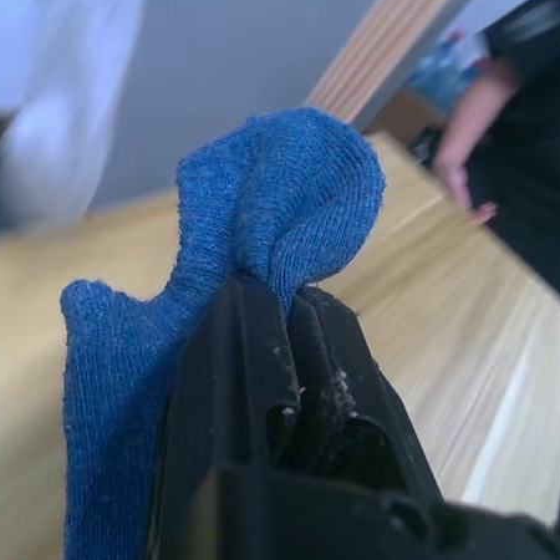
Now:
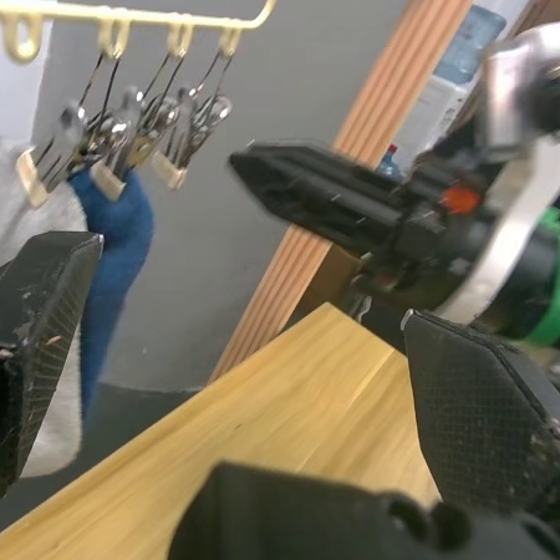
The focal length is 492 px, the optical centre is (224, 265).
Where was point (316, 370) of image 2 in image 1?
hidden
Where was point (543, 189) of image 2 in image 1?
out of view
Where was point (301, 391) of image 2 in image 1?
hidden
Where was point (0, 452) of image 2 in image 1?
on the gripper
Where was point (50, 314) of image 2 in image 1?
on the gripper
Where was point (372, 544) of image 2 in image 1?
on the gripper
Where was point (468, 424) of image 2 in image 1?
on the gripper
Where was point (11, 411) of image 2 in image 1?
on the gripper
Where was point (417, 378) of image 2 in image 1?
on the gripper
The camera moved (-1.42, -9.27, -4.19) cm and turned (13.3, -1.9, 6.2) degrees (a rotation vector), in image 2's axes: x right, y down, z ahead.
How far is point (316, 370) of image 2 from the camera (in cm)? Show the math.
In image 1: hidden, so can't triangulate
Depth ≈ 58.0 cm
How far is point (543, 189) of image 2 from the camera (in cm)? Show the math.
In image 1: out of view, so can't triangulate
Depth ≈ 16.7 cm
